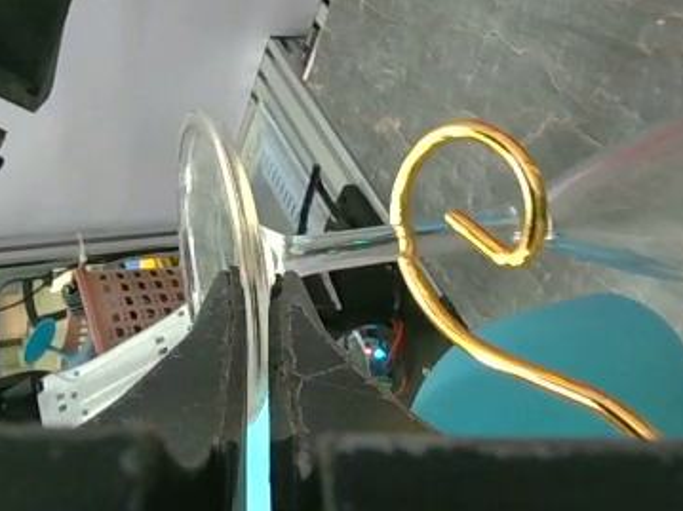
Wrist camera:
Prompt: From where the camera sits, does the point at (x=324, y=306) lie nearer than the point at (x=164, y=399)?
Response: No

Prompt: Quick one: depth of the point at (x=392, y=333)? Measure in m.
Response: 0.630 m

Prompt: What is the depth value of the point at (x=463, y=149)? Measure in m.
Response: 0.556 m

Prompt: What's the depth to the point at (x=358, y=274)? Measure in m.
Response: 0.611 m

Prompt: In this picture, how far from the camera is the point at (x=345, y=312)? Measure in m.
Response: 0.603 m

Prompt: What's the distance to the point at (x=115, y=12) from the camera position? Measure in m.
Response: 0.681 m

